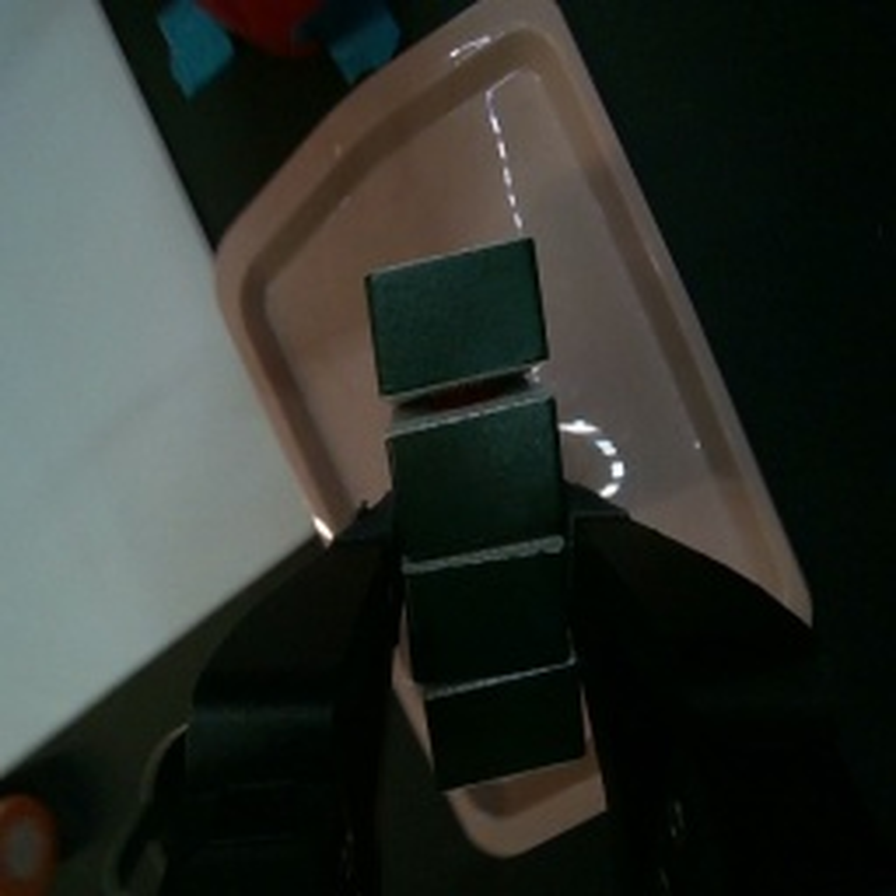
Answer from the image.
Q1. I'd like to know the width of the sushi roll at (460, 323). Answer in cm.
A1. It measures about 3.1 cm.

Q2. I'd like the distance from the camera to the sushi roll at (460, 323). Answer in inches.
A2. Depth: 4.1 in.

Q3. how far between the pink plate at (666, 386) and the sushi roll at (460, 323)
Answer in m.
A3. The distance is about 0.149 m.

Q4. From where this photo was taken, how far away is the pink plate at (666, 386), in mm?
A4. Around 225 mm.

